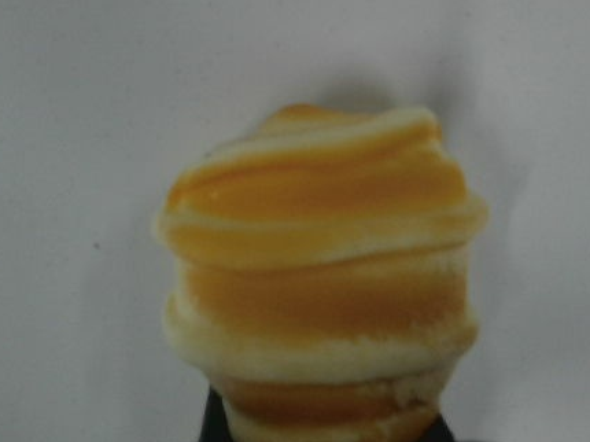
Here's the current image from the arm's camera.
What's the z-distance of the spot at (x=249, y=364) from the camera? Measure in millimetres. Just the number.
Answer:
109
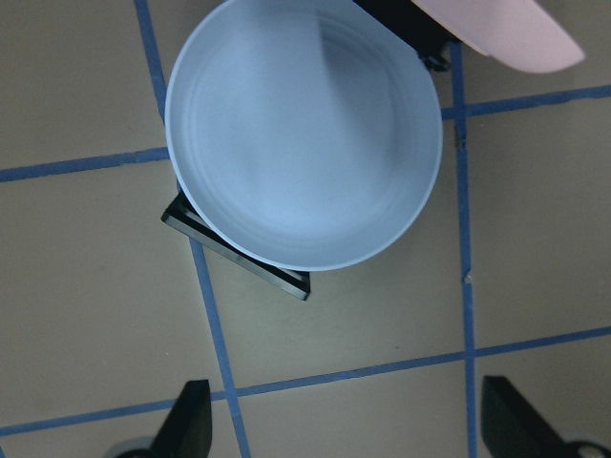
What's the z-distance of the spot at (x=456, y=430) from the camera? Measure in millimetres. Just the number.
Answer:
477
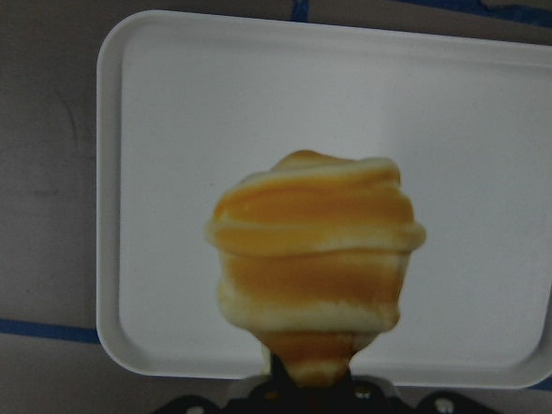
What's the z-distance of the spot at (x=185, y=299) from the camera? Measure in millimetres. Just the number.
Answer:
279
